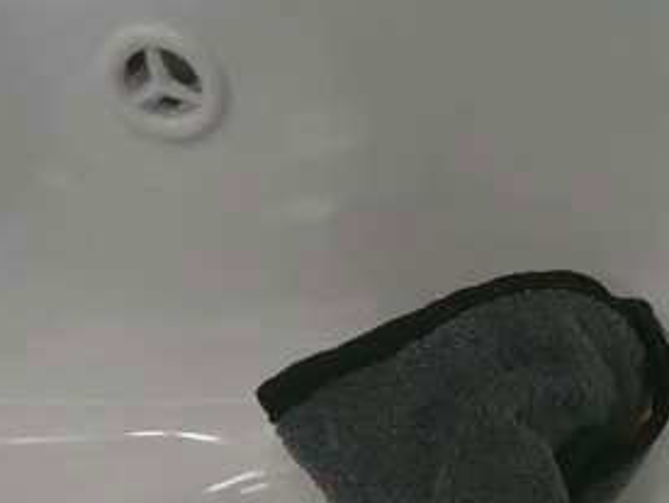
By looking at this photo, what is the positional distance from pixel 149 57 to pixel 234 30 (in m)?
0.021

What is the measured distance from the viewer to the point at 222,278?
10.03 inches

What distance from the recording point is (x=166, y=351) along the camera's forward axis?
0.267 m

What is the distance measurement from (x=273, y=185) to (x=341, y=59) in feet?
0.123

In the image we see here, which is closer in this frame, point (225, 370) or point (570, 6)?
point (570, 6)

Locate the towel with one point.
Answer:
(458, 414)

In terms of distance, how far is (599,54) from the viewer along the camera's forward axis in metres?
0.199

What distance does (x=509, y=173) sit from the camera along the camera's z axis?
21.9cm

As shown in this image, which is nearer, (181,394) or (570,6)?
(570,6)

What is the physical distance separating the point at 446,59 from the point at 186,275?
9.2 cm

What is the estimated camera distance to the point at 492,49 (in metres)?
0.205

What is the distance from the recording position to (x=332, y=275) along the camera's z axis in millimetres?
247

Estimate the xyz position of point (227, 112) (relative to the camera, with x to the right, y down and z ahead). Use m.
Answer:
(-0.024, -0.031, 0.227)

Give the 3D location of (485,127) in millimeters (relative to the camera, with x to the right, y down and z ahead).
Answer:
(34, -28, 214)

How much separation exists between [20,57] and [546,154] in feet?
0.396

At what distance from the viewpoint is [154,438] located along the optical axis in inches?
10.59

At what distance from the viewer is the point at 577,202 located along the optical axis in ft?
0.713

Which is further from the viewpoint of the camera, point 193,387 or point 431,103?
point 193,387
